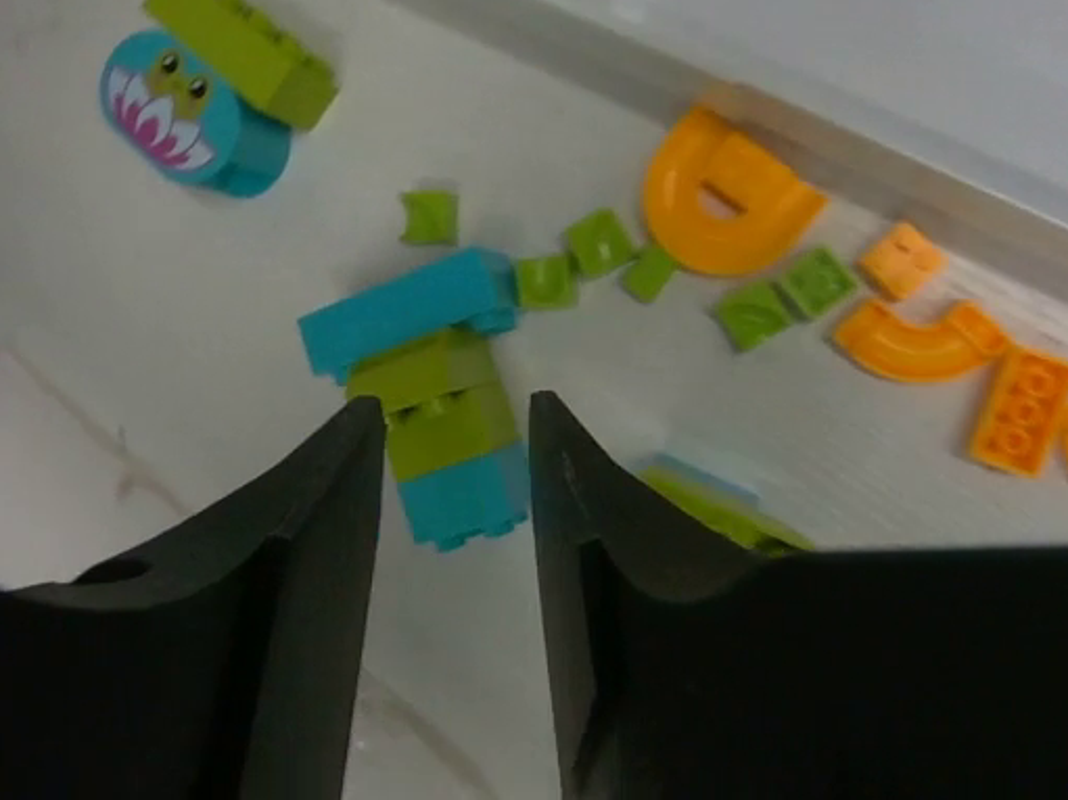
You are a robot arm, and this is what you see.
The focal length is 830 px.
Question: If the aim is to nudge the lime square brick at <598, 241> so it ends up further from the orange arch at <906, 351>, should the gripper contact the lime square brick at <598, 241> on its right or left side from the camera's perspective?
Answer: Right

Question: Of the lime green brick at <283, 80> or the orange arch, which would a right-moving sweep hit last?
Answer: The orange arch

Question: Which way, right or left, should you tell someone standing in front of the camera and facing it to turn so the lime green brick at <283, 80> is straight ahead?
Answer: Right

